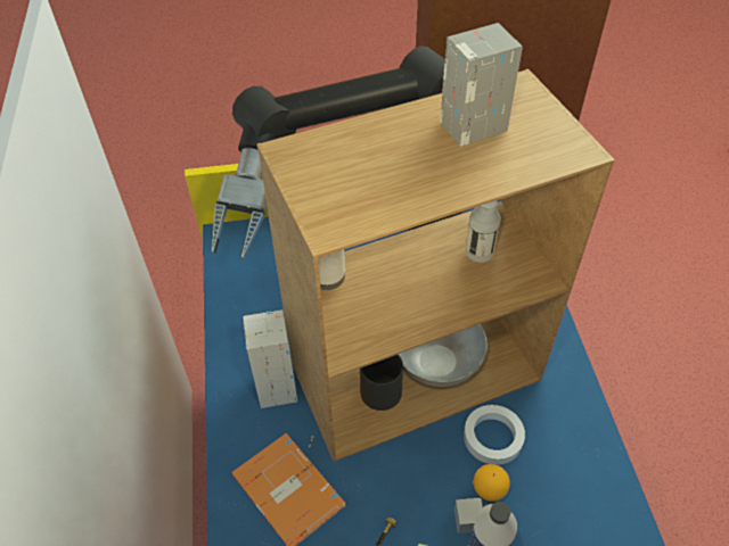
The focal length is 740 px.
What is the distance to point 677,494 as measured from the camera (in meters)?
2.06

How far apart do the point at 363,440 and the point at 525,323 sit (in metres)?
0.38

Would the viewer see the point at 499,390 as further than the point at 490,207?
Yes

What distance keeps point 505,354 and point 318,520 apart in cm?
49.3

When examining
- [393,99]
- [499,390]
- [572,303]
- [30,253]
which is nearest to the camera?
[30,253]

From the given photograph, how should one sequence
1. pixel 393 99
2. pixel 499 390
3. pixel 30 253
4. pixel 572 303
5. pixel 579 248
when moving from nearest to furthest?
pixel 30 253 < pixel 579 248 < pixel 393 99 < pixel 499 390 < pixel 572 303

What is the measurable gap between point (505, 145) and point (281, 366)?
0.57m

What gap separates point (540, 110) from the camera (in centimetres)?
107.3

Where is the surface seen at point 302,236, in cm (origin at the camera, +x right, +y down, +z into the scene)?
(-7.8, -4.6, 92.7)

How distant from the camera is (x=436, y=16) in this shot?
2.09 m

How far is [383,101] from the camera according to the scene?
1321mm

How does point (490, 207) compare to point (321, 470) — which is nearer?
point (490, 207)

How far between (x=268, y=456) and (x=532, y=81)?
78.5cm

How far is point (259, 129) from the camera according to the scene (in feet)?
4.29

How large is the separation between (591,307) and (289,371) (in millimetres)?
1452

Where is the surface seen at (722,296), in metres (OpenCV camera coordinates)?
(1.209, 0.079, 2.500)

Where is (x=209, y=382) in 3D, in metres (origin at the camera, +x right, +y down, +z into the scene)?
(-0.304, 0.215, 1.449)

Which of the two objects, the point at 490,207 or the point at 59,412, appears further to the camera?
the point at 490,207

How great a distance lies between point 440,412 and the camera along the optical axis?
1.40 metres

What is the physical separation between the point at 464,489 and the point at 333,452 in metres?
0.24

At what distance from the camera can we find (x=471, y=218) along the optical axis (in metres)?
1.21

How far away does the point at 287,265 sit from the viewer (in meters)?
1.12

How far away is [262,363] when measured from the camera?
1.30 metres
